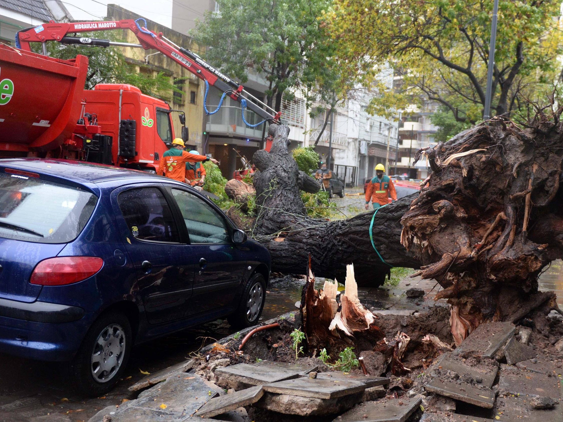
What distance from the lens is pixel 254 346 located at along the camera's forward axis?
16.7 ft

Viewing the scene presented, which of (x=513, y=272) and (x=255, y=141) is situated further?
(x=255, y=141)

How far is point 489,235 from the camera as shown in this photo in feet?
16.9

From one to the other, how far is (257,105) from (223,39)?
13053 mm

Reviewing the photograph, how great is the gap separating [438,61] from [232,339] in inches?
788

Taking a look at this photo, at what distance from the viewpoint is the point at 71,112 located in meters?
8.99

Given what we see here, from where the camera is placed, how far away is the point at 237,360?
4506mm

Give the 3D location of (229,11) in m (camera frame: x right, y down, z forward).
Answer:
(-2.37, -9.19, 25.97)

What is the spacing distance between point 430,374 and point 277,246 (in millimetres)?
4827

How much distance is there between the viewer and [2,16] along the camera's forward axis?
53.3 feet

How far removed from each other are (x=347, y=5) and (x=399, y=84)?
13.8 m

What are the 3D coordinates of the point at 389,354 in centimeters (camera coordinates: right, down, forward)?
(94, 124, 479)

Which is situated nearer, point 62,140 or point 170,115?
point 62,140

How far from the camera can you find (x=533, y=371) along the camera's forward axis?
4.31 m

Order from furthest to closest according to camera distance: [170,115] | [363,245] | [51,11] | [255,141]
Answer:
1. [255,141]
2. [51,11]
3. [170,115]
4. [363,245]

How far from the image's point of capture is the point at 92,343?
4.19 metres

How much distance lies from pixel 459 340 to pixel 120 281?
319 cm

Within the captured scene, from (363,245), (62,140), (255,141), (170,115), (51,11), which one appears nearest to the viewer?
(363,245)

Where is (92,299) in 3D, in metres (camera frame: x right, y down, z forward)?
(-1.35, 0.64, 4.11)

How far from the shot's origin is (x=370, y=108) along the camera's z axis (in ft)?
74.2

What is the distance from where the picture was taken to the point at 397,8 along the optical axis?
1592 cm

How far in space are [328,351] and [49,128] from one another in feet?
20.1
